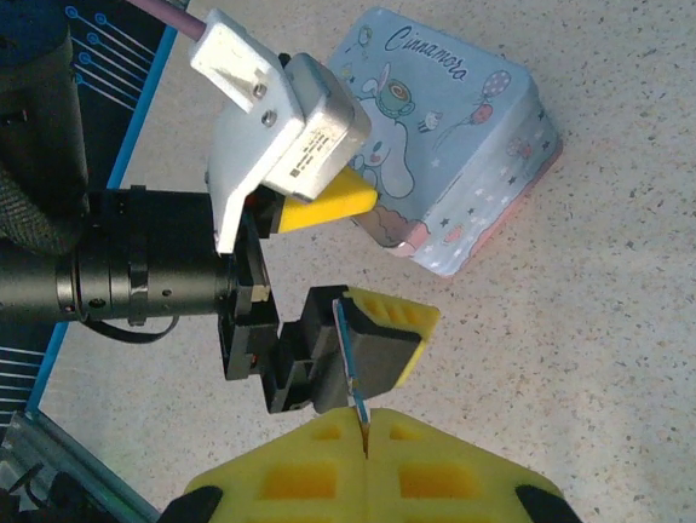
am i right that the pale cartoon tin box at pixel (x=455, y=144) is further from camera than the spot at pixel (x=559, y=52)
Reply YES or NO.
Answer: NO.
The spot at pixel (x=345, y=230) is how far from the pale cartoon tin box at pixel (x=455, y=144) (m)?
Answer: 0.160m.
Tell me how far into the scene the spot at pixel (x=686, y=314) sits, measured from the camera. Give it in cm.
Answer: 24.0cm.
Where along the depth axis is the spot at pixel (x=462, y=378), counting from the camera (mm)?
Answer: 305mm.
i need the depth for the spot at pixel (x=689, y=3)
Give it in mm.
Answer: 286mm.
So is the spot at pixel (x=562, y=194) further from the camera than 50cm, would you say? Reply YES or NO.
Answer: NO.
